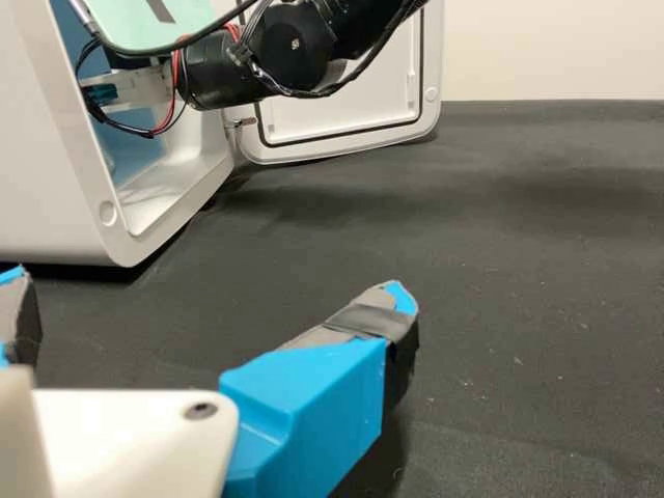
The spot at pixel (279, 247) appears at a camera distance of 16 inches.
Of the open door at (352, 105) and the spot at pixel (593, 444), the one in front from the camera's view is the spot at pixel (593, 444).
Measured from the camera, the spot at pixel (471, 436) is 9 inches away.
